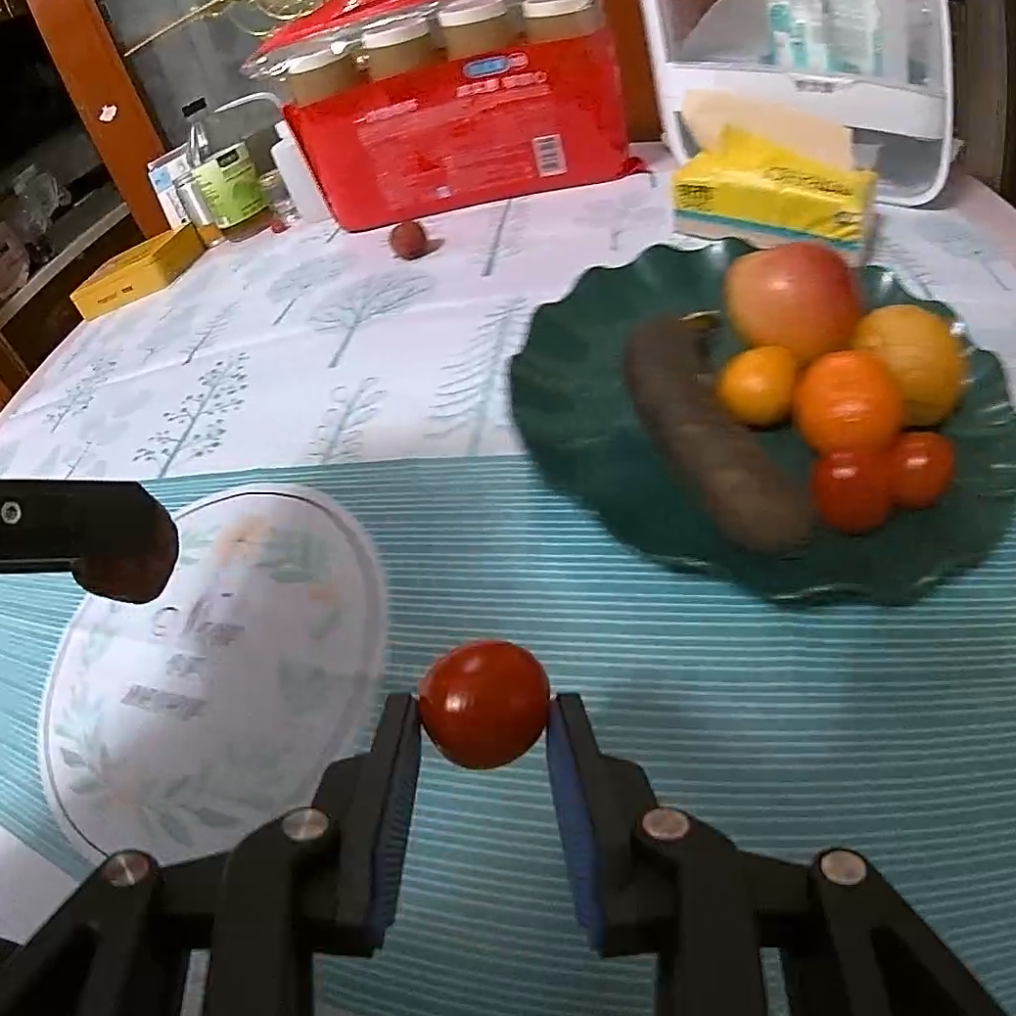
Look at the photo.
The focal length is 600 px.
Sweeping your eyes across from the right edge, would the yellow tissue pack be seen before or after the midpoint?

before

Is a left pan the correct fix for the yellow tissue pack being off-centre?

no

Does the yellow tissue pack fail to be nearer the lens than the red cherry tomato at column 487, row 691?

yes

